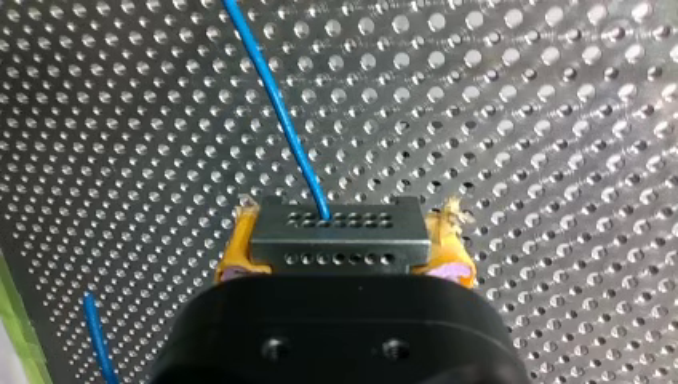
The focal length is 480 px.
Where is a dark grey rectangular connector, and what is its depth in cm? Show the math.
Location: (373, 240)
Edge pixels: (253, 235), (427, 235)
Size in the image = 427 - 253 = 174 px
Physical size: about 4.3 cm
Distance = focal length * physical size / size in the image = 480 * 4.3 / 174 = 11.9 cm
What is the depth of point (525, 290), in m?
0.32
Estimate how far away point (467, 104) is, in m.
0.28
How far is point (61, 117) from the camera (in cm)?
37.6
